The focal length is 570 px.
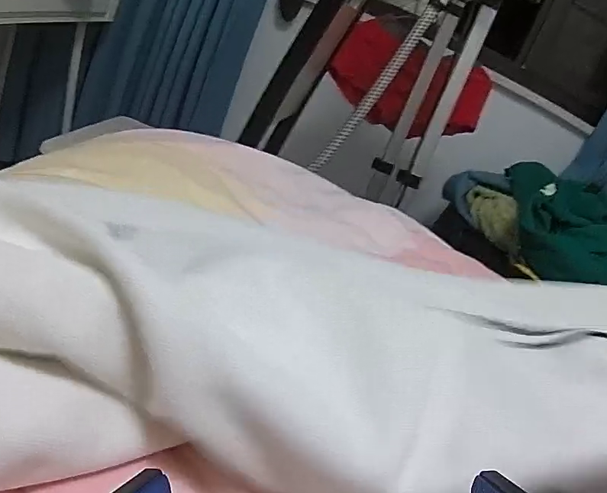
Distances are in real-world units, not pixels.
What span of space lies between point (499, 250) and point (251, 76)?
38.73 inches

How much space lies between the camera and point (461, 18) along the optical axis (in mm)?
1162

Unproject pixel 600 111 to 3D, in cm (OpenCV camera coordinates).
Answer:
(100.1, -50.1, 174.4)

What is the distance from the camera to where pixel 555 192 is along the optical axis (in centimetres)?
144.1

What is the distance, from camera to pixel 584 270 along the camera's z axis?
130.0 cm

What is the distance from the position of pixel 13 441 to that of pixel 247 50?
1736 mm

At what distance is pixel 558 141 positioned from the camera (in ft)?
5.682

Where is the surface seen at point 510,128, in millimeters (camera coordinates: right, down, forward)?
(660, -399, 1751)

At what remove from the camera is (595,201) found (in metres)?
1.484

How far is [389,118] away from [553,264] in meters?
0.542

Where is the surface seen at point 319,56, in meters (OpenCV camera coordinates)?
(0.031, -0.396, 1.145)

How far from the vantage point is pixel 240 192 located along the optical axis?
0.500 metres

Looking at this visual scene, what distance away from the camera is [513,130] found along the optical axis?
174.8 cm

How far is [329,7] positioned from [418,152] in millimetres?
393

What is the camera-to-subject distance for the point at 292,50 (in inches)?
39.34

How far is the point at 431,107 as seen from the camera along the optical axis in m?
1.315

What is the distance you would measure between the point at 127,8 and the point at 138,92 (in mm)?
300
